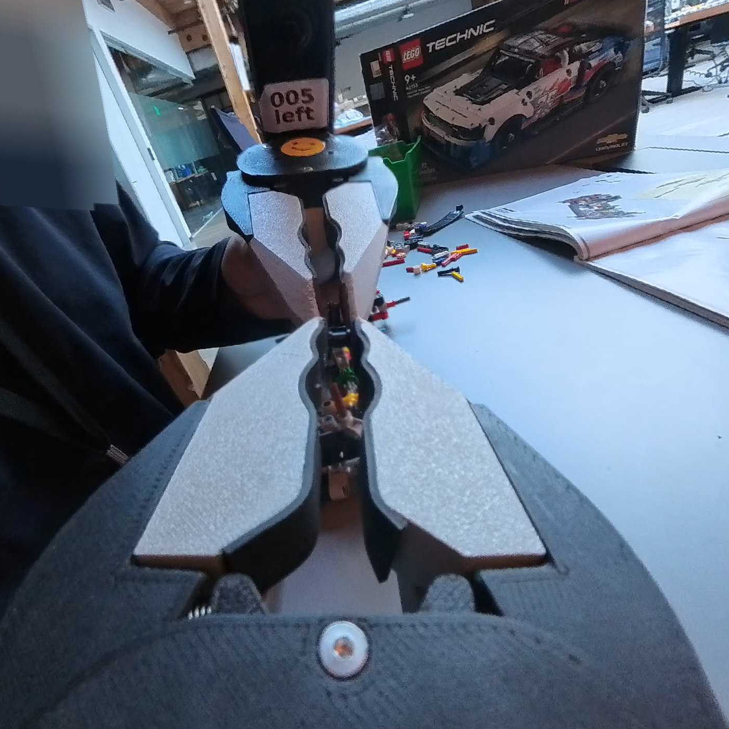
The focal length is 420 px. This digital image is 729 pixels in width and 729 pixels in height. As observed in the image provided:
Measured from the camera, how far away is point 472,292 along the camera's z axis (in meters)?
0.419

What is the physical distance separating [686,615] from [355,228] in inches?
7.69

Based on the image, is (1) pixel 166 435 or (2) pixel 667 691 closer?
(2) pixel 667 691

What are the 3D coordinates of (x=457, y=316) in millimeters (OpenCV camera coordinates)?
(84, -44, 386)

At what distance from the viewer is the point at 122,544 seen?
63 mm

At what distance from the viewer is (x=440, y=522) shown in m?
0.070

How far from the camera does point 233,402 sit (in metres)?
0.094

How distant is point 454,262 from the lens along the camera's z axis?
0.497m

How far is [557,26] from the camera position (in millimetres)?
676

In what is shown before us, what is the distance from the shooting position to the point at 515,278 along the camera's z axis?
42.2 centimetres

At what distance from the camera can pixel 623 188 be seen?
1.752 feet

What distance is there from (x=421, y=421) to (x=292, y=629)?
0.050 metres

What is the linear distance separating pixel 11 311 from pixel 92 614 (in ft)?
0.793

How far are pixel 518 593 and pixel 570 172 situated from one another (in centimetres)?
79.8

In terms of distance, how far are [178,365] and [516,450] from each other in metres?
1.193

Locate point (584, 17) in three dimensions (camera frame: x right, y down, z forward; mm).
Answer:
(336, -532, 658)

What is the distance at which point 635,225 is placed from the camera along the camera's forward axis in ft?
1.331

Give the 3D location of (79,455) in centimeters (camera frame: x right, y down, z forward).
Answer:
(-18.8, 6.0, 26.5)
